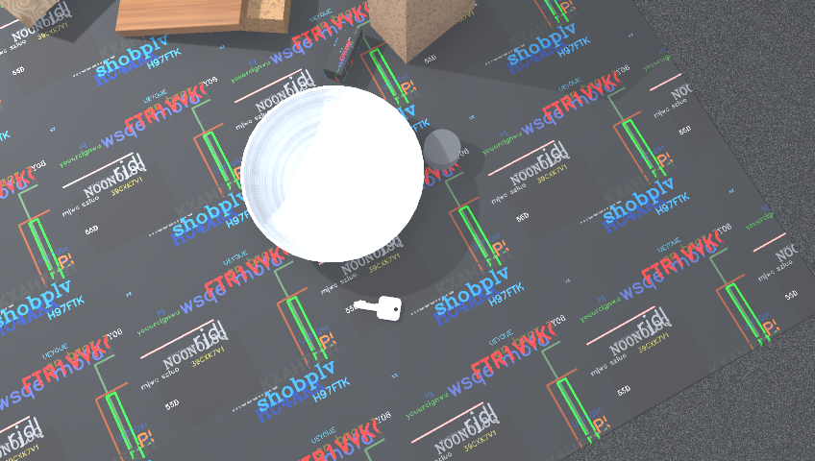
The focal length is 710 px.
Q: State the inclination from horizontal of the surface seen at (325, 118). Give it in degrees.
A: 41 degrees
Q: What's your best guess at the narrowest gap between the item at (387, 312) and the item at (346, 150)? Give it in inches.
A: 2.0 in
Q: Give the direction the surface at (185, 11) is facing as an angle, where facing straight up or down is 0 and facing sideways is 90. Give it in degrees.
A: 13 degrees
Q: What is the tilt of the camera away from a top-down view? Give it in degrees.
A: 11 degrees
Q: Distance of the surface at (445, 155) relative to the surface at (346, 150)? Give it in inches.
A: 4.0 in
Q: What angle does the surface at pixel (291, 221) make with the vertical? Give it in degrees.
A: 53 degrees
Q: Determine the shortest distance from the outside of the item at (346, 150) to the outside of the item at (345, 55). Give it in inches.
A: 1.1 in
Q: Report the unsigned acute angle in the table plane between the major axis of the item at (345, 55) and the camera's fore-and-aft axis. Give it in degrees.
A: 22 degrees
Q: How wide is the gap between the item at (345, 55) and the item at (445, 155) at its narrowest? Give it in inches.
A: 4.2 in
